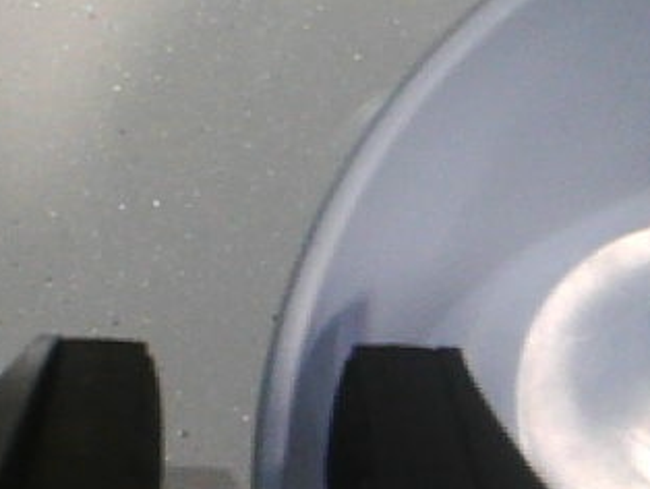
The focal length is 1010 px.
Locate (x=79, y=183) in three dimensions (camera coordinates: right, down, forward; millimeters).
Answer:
(-39, -10, 159)

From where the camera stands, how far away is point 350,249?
114 millimetres

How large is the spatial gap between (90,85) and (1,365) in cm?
4.6

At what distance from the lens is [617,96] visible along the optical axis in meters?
0.14

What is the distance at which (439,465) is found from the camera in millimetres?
95

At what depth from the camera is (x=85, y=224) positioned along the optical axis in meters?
0.16

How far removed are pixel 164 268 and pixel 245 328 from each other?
0.63 inches

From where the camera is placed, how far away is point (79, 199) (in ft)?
0.52

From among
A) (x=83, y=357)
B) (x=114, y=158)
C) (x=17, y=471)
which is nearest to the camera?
(x=17, y=471)

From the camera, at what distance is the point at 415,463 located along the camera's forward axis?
0.310 feet

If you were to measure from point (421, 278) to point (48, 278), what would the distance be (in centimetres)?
5.9

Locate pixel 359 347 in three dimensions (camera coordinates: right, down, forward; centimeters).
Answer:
(0.4, 1.1, 11.5)

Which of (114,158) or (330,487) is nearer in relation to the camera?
(330,487)

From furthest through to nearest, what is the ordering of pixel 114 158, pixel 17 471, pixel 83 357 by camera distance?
pixel 114 158
pixel 83 357
pixel 17 471

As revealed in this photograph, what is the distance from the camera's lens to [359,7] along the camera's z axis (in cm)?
16.2

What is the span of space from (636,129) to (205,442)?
0.08m

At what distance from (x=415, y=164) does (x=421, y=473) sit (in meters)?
0.04

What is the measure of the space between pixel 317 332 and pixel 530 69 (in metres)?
0.04

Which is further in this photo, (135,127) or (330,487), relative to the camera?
(135,127)

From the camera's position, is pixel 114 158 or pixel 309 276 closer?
pixel 309 276

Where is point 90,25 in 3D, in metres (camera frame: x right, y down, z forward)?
(-0.038, -0.035, 0.159)

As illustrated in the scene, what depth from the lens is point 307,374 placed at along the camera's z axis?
0.11 metres

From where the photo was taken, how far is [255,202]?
16.1 cm
